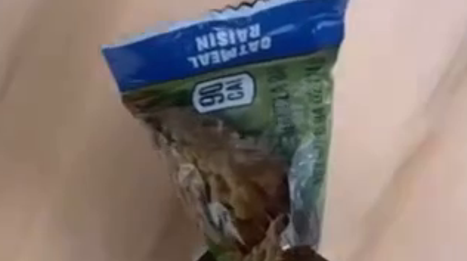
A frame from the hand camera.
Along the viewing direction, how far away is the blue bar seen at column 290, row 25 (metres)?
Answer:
Around 0.077 m.
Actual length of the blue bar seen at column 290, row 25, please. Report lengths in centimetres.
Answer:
It's 4.0 cm long.
